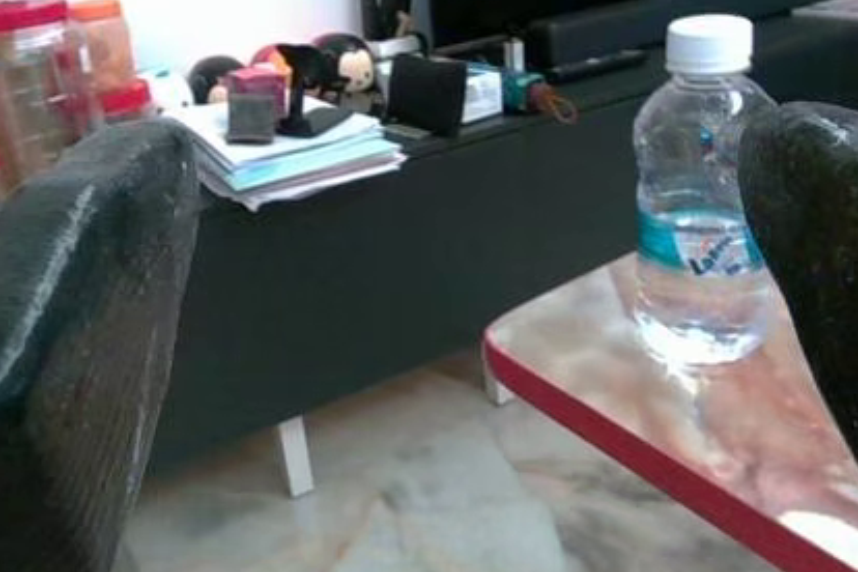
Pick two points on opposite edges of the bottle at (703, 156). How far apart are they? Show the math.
Actual size ≈ 13.2 cm
Edges: (703, 15), (703, 363)
Size in pixels = 363 - 15 = 348 px
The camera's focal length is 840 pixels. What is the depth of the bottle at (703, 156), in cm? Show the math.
Distance = focal length * actual size / size in pixels = 840 * 13.2 / 348 = 31.9 cm
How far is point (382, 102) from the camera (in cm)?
130.6
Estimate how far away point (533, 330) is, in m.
0.36
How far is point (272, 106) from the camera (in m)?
1.03
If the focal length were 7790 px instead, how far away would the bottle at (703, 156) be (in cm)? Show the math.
Distance = focal length * actual size / size in pixels = 7790 * 13.2 / 348 = 295.5 cm
